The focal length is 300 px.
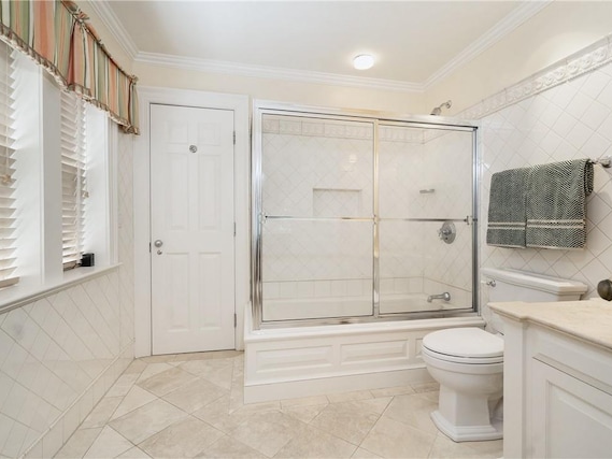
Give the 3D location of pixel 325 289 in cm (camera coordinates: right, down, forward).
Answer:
(16, 51, 249)

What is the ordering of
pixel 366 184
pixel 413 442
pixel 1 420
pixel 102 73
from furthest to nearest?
pixel 366 184 > pixel 102 73 > pixel 413 442 > pixel 1 420

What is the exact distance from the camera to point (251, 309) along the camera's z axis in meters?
2.16

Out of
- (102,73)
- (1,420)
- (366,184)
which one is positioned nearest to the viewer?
(1,420)

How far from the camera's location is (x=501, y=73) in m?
2.04

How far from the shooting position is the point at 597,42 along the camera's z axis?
1.46 meters

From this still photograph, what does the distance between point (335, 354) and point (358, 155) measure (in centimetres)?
151

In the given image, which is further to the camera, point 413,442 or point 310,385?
point 310,385

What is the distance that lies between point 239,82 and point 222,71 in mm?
159

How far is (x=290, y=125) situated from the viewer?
7.20ft

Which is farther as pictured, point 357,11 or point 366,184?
point 366,184

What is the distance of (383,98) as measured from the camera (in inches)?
113

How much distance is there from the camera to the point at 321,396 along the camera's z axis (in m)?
1.86

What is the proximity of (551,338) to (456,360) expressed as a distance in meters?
0.59

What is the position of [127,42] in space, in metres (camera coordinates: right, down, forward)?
(-1.31, -1.38, 2.19)

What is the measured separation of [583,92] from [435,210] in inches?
45.3

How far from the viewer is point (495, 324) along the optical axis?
201cm

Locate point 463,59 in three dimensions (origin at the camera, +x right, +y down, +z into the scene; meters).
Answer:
(1.26, -1.36, 2.36)

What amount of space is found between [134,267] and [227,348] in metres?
1.01

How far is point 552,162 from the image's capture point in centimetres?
164

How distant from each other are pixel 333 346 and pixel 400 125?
168 cm

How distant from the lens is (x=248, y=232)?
8.42 ft

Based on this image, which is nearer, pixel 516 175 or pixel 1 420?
pixel 1 420
